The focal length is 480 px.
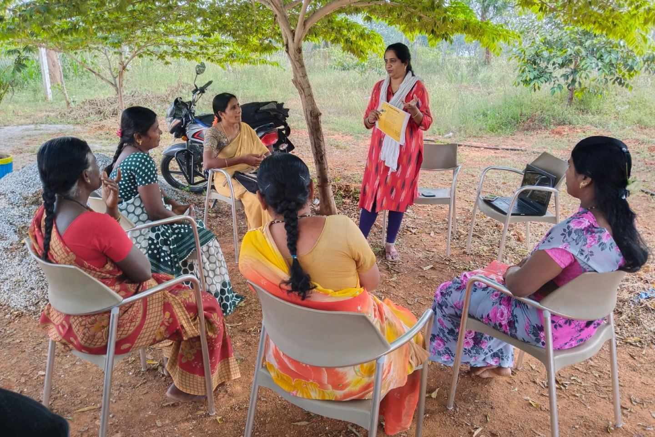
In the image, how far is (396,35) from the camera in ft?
92.1

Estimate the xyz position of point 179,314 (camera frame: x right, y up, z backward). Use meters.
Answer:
(-0.66, -0.43, -2.12)

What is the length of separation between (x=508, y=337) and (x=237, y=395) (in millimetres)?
1360

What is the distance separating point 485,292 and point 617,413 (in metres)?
0.85

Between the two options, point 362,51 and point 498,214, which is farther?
point 362,51

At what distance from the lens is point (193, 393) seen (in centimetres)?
234

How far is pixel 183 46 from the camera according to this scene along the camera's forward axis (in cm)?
597

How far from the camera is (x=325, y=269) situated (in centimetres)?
172

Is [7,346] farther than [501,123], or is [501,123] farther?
[501,123]

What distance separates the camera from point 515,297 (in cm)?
196

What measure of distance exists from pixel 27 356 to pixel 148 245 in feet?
3.01

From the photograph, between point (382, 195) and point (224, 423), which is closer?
point (224, 423)

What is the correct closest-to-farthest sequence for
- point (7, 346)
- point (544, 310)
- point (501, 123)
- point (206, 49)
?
point (544, 310) < point (7, 346) < point (206, 49) < point (501, 123)

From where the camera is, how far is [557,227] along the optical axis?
6.28ft

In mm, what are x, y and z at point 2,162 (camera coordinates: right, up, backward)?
(-3535, 607, -5184)

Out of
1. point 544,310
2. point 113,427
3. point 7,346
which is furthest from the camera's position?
point 7,346

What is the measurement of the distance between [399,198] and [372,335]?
7.97 feet

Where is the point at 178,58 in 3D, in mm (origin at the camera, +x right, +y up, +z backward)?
(-2070, 2228, -6613)

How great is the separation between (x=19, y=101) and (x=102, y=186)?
483 inches

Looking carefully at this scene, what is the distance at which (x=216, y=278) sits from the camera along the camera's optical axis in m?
3.15

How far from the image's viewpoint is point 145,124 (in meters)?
2.78

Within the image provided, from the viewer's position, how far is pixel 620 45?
25.7 ft

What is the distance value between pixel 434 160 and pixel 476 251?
905 millimetres
